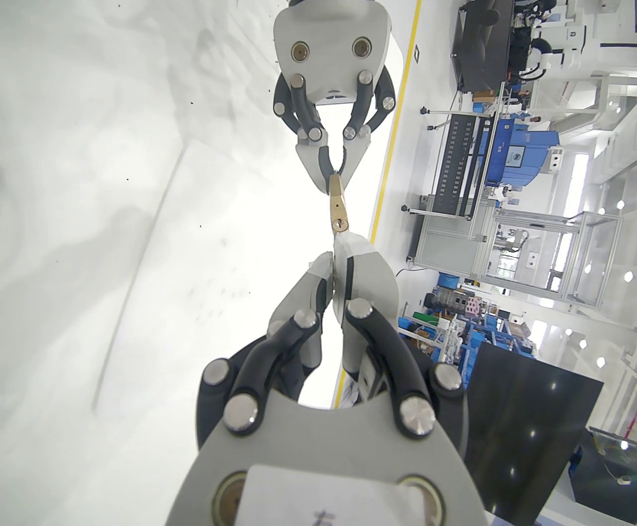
Input: Range to the spot at pixel column 502, row 212? No need to be exact.
Output: Approx. 247 centimeters.
Input: Range to the spot at pixel column 473, row 322? No need to be exact.
Output: Approx. 449 centimeters.
Input: Range to the spot at pixel column 471, row 19? No need to be exact.
Output: Approx. 280 centimeters.
Input: Range to the spot at pixel column 329, row 364? No need to be exact.
Output: Approx. 57 centimeters.
Input: Range to the spot at pixel column 519, row 375? No need to be exact.
Output: Approx. 164 centimeters.
